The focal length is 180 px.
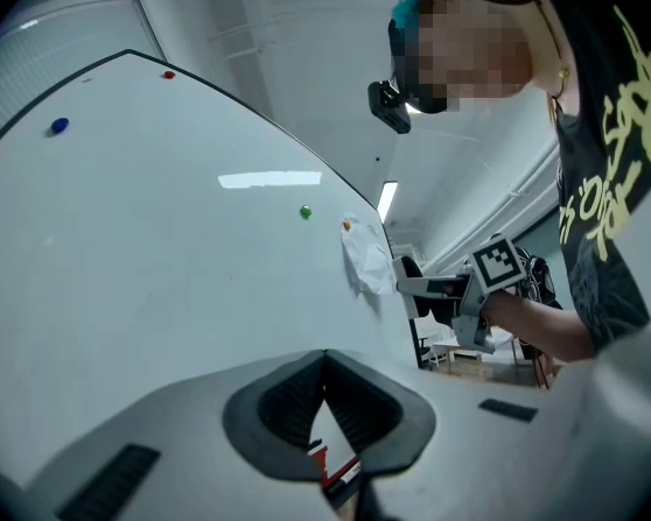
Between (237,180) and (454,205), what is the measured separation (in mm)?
3256

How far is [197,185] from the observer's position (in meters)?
0.23

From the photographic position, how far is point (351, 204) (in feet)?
2.23

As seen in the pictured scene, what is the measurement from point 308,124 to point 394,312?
2.24 m

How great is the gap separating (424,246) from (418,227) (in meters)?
0.46

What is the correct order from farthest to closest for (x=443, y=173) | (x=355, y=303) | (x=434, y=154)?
(x=443, y=173)
(x=434, y=154)
(x=355, y=303)

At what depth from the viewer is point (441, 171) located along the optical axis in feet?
7.75

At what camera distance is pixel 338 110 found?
5.509 ft

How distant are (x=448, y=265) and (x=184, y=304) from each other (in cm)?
363.1

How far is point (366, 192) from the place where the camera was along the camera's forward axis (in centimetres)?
283.4

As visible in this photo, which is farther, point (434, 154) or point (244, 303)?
point (434, 154)

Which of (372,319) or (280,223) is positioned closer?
(280,223)

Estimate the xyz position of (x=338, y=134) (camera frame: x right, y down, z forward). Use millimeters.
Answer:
(174, -1591, 1965)

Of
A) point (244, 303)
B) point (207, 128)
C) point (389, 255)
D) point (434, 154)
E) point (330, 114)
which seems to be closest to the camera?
point (244, 303)

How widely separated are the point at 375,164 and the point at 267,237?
2.60m

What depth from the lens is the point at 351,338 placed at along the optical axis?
14.71 inches

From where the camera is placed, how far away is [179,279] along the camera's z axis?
171 mm

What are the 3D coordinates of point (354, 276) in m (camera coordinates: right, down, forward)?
(0.074, 0.042, 0.454)

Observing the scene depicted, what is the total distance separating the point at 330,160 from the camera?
90.09 inches

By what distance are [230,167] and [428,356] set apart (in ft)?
13.02

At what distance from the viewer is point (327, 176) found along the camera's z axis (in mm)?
606

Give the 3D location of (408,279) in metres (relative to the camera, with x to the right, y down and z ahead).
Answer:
(0.141, 0.031, 0.281)
